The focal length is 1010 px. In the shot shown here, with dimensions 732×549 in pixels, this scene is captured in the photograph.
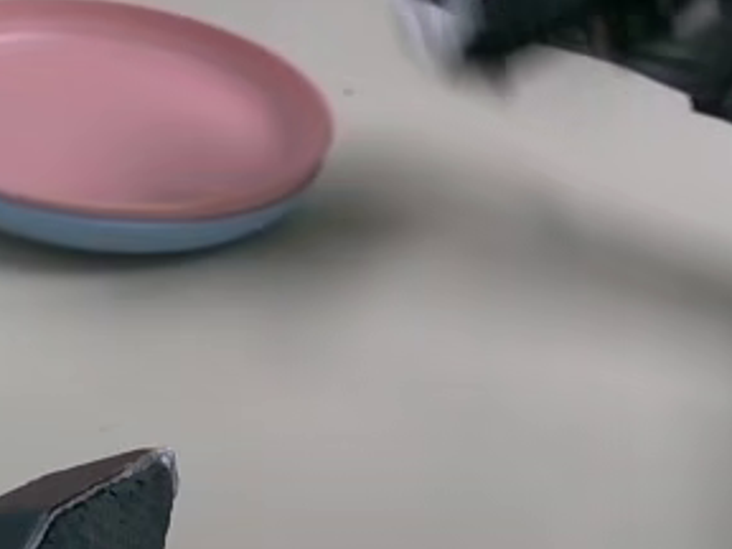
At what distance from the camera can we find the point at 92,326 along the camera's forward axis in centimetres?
34.7

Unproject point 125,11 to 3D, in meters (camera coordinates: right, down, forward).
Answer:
(-0.117, -0.129, 0.516)

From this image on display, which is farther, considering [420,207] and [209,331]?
[420,207]

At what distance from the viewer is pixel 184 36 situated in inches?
20.25

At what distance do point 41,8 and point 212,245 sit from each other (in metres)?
0.182

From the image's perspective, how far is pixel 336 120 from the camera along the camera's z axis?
0.532 m

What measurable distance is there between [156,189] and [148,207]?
0.168ft

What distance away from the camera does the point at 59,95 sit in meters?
0.466

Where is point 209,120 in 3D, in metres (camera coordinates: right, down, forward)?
(-0.072, -0.071, 0.481)

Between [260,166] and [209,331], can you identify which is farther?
[260,166]

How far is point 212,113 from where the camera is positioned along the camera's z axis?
487mm

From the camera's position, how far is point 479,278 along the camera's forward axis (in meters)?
0.432

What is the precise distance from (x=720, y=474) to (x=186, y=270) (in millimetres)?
215

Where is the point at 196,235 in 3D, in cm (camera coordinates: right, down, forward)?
(-6.3, -1.4, 38.7)

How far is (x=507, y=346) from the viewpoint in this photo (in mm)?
395

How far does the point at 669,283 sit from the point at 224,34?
0.814ft

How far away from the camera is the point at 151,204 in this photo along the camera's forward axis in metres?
0.369

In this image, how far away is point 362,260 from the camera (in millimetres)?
422

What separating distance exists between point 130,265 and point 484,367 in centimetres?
13.8

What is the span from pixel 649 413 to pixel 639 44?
0.137 meters
